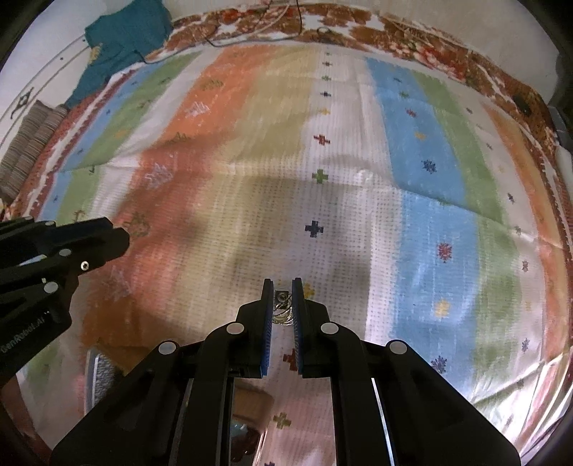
<question>Estimate depth: the round wooden container @ (251, 412).</question>
<answer>135 mm</answer>
<question>Estimate depth: pixel (259, 191).</question>
<answer>216 mm</answer>
<question>Estimate depth: pixel (231, 307).</question>
<answer>177 mm</answer>
<question>Estimate depth: pixel (200, 57).</question>
<answer>359 mm</answer>
<question>Estimate depth: pixel (298, 205).</question>
<answer>208 mm</answer>
